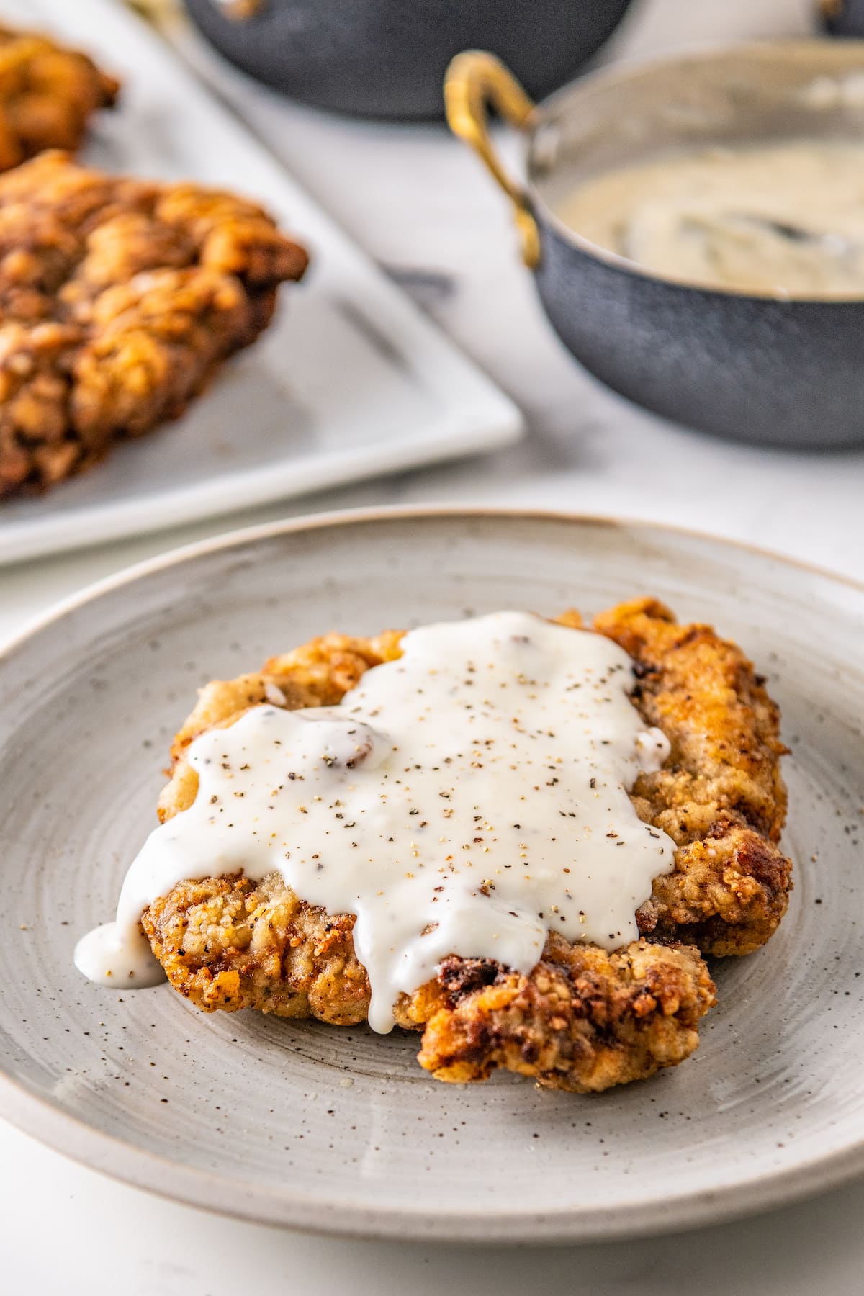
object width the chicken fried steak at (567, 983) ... 14.5 centimetres
